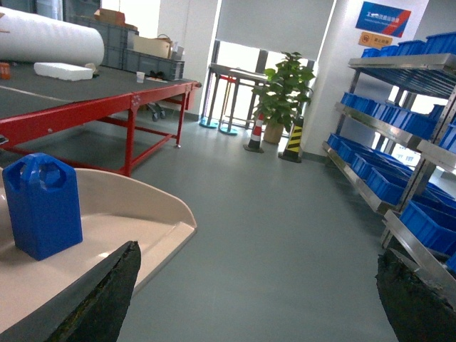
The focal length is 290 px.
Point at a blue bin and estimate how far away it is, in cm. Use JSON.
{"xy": [40, 183], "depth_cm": 25.9}
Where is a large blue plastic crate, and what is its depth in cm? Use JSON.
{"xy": [432, 226], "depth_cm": 171.4}
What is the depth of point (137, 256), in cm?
9.7
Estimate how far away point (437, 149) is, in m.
1.79
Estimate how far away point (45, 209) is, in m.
0.26
